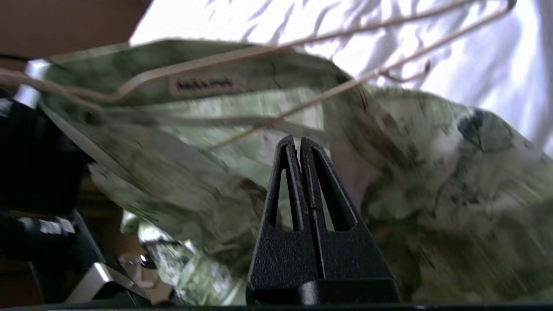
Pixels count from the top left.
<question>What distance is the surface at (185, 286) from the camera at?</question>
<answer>around 18.2 in</answer>
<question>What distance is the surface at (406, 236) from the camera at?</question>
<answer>around 10.8 in</answer>
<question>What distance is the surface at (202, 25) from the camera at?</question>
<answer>around 22.8 in</answer>
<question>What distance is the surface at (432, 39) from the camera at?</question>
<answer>around 12.8 in</answer>
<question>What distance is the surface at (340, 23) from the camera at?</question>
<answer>around 15.5 in</answer>
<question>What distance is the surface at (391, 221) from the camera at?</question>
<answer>around 10.7 in</answer>
